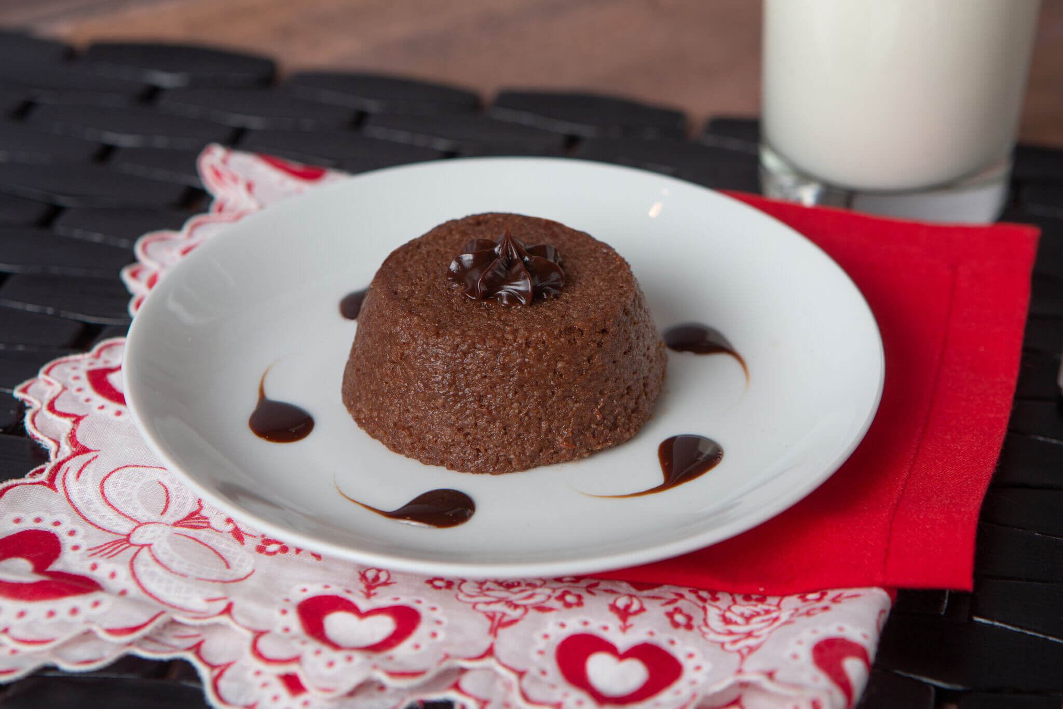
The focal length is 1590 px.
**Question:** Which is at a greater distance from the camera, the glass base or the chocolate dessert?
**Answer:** The glass base

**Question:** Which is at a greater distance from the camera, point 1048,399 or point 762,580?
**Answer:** Point 1048,399

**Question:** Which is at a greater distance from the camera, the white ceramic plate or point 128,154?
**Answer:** Point 128,154

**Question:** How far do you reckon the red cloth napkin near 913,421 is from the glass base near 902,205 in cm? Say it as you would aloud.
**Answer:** Ten centimetres

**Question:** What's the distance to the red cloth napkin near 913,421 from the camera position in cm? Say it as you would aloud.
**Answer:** Thirty-seven centimetres

